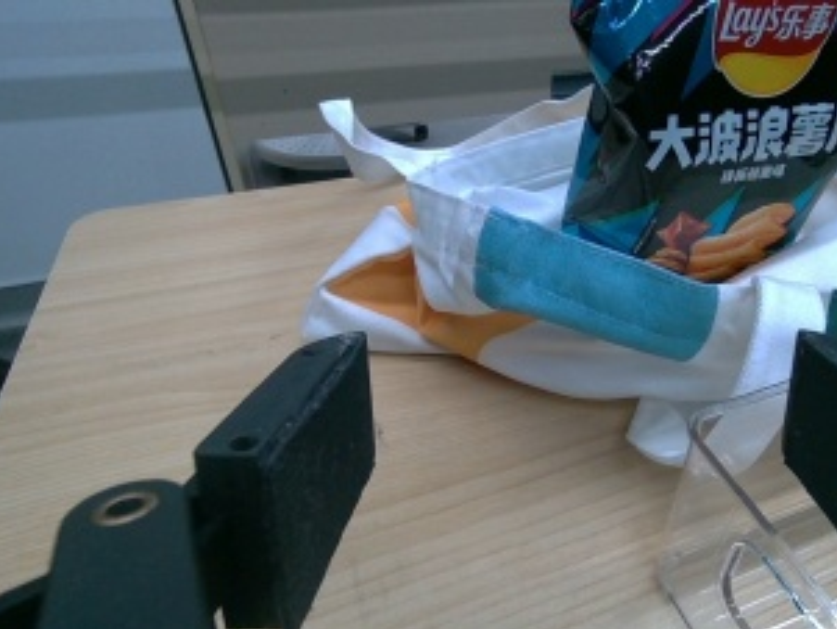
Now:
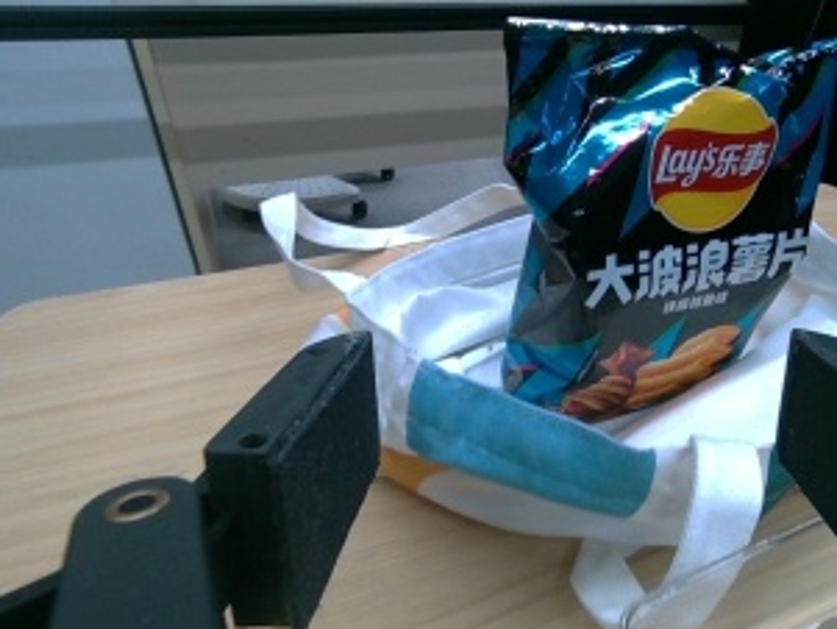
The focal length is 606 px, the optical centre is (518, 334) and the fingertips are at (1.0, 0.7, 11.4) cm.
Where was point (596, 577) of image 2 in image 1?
[653, 430]
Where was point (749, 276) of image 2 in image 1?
[807, 149]
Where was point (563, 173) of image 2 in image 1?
[629, 26]
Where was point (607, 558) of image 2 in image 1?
[663, 414]
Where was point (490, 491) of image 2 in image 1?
[551, 349]
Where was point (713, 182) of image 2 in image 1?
[776, 44]
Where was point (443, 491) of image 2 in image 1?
[503, 356]
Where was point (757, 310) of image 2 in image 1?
[813, 190]
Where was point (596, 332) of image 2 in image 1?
[654, 199]
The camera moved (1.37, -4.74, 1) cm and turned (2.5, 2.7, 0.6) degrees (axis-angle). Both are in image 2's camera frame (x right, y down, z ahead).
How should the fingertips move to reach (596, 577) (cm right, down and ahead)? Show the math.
Same point in image 1: (653, 430)
Lens distortion: small
Without the rotation = (653, 430) rotated by (-2.5, -2.7, -0.6) degrees = (625, 455)
Shift in y = 455 − 577 = -122 px
Pixels from centre = 455 − 334 = 121 px
Depth = (focal length × move down − pixels from centre × move ahead) / shift = (606 × (-4.74) − 121 × 1) / (-122) = (-2872.44 − 121) / (-122) = -2993.44 / (-122) = 24.5 cm
Right of the camera = (x − centre x) × depth / focal length = (596 − 518) × 24.5 / 606 = 3.2 cm
Down from the camera = (y − centre y) × depth / focal length = (577 − 334) × 24.5 / 606 = 9.8 cm
From the fingertips = (right, down, depth) − fingertips = (3.2, 9.8, 24.5) − (1.0, 0.7, 11.4) = (2.2, 9.1, 13.1) cm
Would closing now pinch that exact spot? no
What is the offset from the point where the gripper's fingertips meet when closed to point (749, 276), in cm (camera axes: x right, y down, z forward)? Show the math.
Same point in image 1: (807, 149)
Lens distortion: small
Without the rotation = (807, 149) rotated by (-2.5, -2.7, -0.6) degrees = (768, 178)
Shift in y = 178 − 276 = -98 px
Pixels from centre = 178 − 334 = -156 px
Depth = (focal length × move down − pixels from centre × move ahead) / shift = (606 × (-4.74) − (-156) × 1) / (-98) = (-2872.44 − (-156)) / (-98) = -2716.44 / (-98) = 27.7 cm
Right of the camera = (x − centre x) × depth / focal length = (749 − 518) × 27.7 / 606 = 10.6 cm
Down from the camera = (y − centre y) × depth / focal length = (276 − 334) × 27.7 / 606 = -2.7 cm
From the fingertips = (right, down, depth) − fingertips = (10.6, -2.7, 27.7) − (1.0, 0.7, 11.4) = (9.6, -3.4, 16.3) cm
Would closing now pinch that exact spot? no
